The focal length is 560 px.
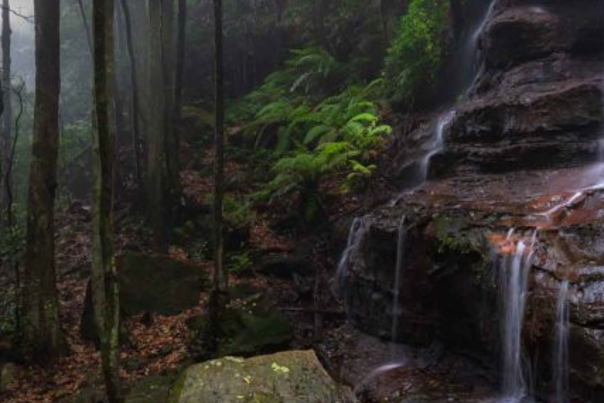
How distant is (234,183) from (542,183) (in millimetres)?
7769

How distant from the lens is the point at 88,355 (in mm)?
9663

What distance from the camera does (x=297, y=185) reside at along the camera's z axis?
39.1 ft

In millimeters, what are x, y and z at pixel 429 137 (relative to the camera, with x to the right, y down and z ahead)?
(2594, -1287, 11457)

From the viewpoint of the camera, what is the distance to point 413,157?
1133cm

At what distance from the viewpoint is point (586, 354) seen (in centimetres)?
537

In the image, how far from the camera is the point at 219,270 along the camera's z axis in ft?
27.9

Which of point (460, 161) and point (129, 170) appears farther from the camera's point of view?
point (129, 170)

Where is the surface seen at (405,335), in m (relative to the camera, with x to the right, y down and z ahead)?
(1.56, 2.03, 8.38)

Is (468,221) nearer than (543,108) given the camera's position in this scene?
Yes

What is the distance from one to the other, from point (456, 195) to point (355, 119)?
12.0 feet

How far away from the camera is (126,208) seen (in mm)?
15246

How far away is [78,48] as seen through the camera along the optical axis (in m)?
33.7

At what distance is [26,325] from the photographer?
30.8 feet

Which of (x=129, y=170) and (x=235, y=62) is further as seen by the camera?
(x=235, y=62)

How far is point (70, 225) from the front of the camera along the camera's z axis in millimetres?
15927

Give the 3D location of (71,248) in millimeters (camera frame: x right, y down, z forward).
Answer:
(-5880, 1203, 14442)

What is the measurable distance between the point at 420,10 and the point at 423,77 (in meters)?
1.60

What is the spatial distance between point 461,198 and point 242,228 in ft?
16.6

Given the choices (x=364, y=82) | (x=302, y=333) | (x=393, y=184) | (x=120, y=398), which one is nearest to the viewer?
(x=120, y=398)

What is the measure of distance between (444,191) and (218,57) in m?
4.31

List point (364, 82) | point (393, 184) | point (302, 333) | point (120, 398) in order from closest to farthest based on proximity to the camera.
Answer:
point (120, 398) < point (302, 333) < point (393, 184) < point (364, 82)

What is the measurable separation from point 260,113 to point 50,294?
314 inches
